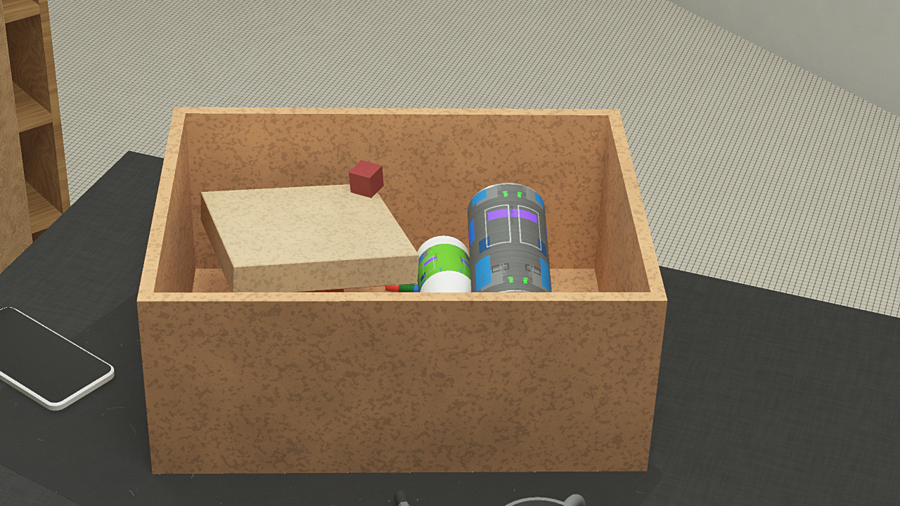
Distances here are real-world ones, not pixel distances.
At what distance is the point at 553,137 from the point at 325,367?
0.354m

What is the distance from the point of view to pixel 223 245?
141.2 centimetres

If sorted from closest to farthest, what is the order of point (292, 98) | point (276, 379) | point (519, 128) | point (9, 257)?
point (276, 379)
point (519, 128)
point (9, 257)
point (292, 98)

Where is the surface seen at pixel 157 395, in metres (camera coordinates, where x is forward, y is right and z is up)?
(1.337, -0.227, -0.111)

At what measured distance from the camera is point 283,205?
4.895 feet

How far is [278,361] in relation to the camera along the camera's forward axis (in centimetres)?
132.3

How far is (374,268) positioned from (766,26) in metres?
2.836

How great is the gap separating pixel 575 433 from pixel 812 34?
2.772m

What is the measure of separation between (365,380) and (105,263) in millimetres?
401

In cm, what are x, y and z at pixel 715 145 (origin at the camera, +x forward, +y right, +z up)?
(371.3, 57.3, 23.2)

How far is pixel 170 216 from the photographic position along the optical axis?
1410 millimetres

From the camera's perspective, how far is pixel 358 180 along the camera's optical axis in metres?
1.516

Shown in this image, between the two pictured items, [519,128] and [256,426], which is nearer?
[256,426]

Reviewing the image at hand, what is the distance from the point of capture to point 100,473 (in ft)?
4.526

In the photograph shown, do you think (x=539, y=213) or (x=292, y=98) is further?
(x=292, y=98)

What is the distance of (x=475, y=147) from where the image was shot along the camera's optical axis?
155.9cm

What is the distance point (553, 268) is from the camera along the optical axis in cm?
163.6
